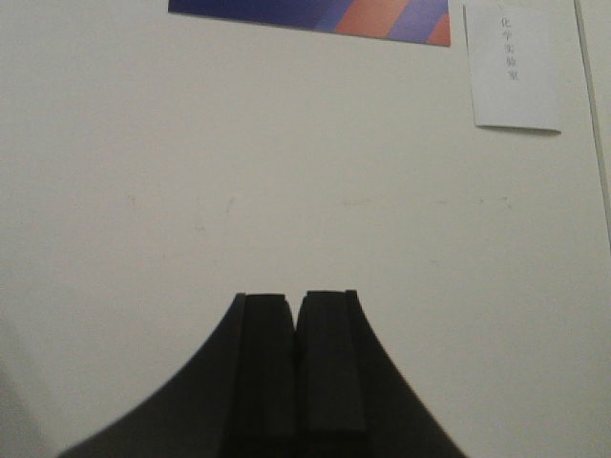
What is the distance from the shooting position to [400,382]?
84 millimetres

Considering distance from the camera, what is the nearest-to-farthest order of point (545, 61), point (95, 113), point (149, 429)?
1. point (149, 429)
2. point (95, 113)
3. point (545, 61)

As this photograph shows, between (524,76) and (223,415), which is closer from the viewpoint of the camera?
(223,415)

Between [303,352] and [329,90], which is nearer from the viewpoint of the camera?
[303,352]

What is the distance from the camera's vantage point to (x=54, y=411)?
73.9 centimetres

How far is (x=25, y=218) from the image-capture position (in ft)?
2.589

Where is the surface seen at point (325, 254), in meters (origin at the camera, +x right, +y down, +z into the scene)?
(0.056, 0.084, 0.877)

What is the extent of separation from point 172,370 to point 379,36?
30.21 inches

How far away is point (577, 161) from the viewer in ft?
3.357

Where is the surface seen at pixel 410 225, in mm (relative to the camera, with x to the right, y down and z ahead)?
(225, 32, 921)

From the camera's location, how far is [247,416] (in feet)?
0.245

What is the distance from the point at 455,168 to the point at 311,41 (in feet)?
1.291

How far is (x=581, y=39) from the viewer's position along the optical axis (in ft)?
3.597

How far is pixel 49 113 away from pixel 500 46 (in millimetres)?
930

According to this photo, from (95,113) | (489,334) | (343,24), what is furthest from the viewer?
(343,24)

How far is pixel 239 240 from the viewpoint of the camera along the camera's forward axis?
851 mm

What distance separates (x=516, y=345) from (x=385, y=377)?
95.6 centimetres

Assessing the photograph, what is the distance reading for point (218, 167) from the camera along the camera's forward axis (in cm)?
87.1

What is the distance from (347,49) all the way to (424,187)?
0.327 m

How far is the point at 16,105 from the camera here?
824 mm

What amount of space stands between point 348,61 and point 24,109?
615mm

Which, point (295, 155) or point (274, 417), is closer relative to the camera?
point (274, 417)

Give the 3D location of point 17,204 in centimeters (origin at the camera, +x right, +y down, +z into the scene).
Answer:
(-46.7, -0.8, 79.2)
